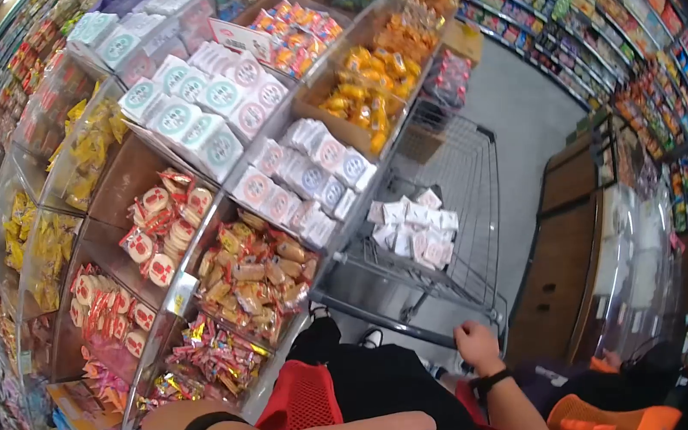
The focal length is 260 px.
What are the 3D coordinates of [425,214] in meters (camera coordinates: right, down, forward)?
(0.340, 0.000, 1.066)

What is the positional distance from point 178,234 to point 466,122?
1.102 meters

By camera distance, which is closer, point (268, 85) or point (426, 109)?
point (268, 85)

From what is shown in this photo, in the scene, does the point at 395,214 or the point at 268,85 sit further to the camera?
the point at 395,214

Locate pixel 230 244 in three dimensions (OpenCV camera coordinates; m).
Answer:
(-0.274, 0.072, 0.596)

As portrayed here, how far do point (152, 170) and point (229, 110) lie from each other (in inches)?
16.50

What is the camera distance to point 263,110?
0.542m

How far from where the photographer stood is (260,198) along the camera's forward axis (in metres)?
0.652

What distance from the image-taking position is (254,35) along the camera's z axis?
45.7cm

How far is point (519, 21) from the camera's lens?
1.946m

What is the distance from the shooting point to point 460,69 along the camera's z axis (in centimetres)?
109.0

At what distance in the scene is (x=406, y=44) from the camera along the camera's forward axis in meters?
1.004

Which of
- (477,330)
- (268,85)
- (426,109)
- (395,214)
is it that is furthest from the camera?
(426,109)

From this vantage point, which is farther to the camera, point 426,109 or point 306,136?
point 426,109

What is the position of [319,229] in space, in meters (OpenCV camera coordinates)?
(-0.070, 0.041, 0.748)

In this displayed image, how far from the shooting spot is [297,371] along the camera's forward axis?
42.5 centimetres

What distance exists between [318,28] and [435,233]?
866mm

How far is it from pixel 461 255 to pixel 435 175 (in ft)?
1.816

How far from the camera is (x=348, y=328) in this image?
1.293m

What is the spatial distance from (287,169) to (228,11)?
500 mm

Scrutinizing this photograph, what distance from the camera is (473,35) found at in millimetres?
1269

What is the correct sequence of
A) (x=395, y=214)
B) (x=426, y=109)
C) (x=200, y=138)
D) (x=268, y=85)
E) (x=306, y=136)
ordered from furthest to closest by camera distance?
(x=426, y=109), (x=395, y=214), (x=306, y=136), (x=268, y=85), (x=200, y=138)

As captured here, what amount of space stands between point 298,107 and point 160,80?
39.0cm
